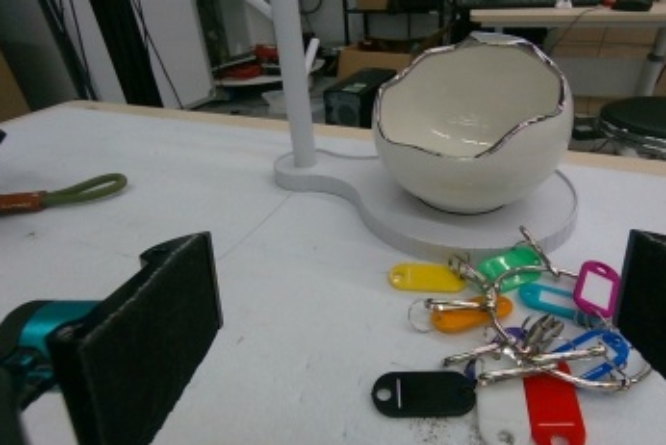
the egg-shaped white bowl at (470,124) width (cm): 12.9
